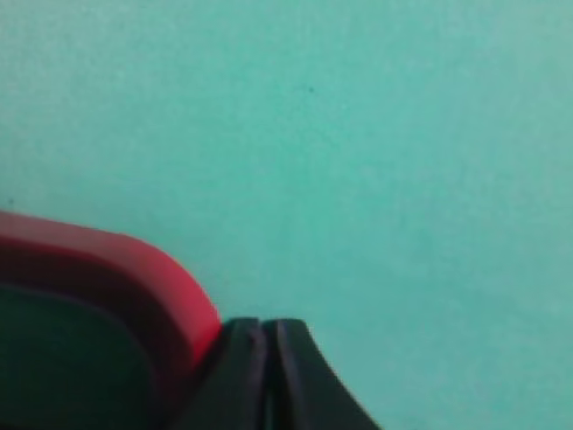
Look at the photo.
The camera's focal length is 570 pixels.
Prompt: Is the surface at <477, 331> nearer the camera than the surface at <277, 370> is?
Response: no

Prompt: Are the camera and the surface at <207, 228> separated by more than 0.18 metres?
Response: no

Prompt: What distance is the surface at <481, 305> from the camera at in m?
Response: 0.123

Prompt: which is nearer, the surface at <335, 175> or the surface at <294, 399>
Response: surface at <294, 399>

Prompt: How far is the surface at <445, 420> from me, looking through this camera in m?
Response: 0.128

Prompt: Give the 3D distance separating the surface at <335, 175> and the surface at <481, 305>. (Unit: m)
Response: 0.041

